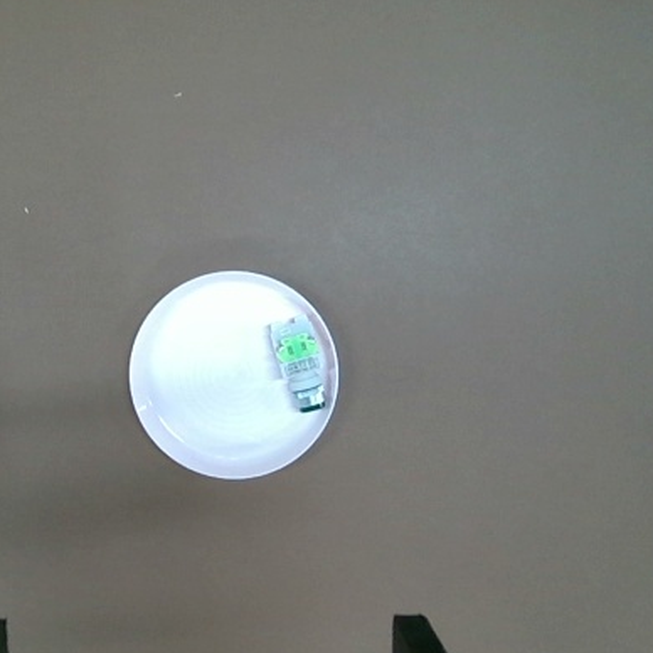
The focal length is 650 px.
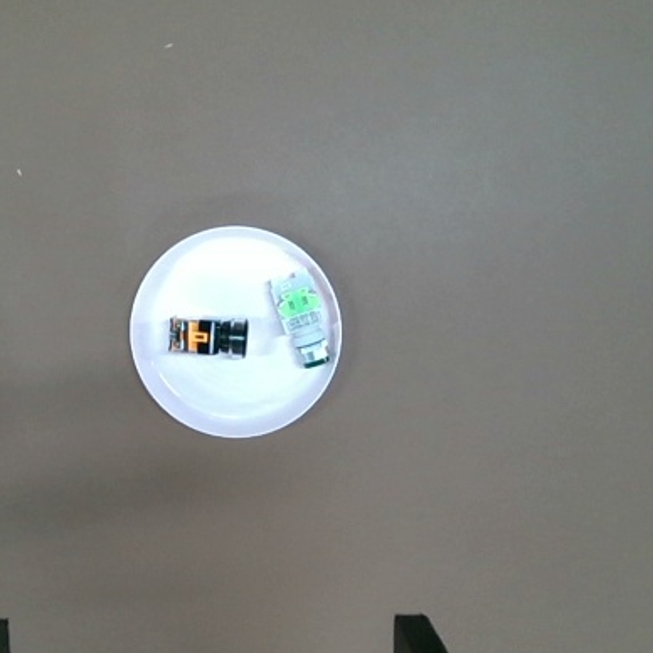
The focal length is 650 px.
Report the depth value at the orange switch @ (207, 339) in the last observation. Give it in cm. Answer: 54.9
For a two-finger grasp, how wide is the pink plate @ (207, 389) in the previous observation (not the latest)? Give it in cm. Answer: 18.5
